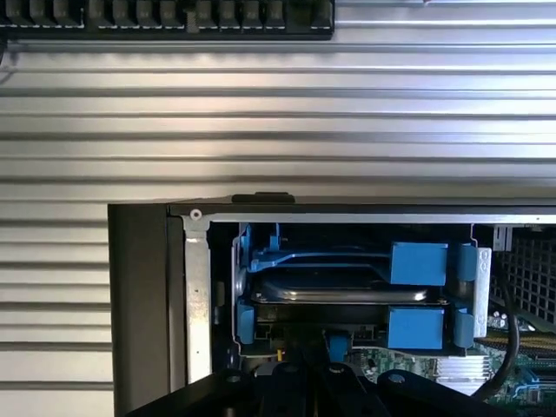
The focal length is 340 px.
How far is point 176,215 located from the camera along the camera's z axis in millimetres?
149

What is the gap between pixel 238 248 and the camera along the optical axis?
175 millimetres

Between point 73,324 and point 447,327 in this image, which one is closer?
point 447,327

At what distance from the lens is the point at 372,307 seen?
0.170 metres

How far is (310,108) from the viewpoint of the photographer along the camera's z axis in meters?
0.318

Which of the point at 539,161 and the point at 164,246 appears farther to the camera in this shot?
the point at 539,161

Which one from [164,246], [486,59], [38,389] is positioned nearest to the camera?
[164,246]

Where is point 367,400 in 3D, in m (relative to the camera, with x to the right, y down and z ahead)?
(0.023, 0.047, 0.085)

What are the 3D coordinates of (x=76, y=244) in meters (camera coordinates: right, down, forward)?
(-0.194, 0.031, 0.328)

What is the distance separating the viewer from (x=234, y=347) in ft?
0.590

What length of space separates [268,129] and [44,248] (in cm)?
24.5

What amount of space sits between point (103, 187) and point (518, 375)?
0.420 meters

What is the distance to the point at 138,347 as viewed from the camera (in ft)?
0.502

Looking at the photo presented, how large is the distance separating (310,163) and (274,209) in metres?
0.182

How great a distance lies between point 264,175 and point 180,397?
0.250 meters

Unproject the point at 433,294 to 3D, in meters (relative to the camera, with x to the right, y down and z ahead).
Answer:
(0.081, 0.042, 0.175)

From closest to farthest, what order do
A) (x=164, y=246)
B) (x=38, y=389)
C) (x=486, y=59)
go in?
(x=164, y=246)
(x=486, y=59)
(x=38, y=389)

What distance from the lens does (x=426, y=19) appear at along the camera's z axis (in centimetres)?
31.1

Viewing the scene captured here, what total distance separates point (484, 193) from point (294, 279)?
0.785 feet

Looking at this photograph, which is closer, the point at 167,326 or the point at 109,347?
the point at 167,326

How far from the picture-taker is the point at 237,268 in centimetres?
17.1

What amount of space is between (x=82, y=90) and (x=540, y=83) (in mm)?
428

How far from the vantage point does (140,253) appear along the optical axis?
0.150 metres
